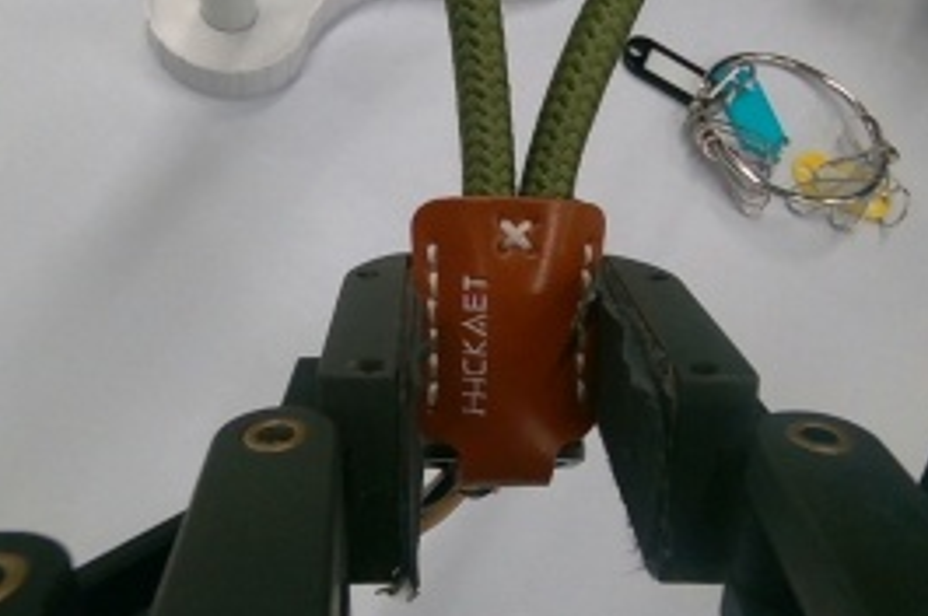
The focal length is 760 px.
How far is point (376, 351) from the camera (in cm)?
8.3
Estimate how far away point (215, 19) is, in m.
0.270
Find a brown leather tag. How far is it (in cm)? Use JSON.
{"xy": [506, 253], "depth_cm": 9.8}
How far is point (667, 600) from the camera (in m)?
0.264
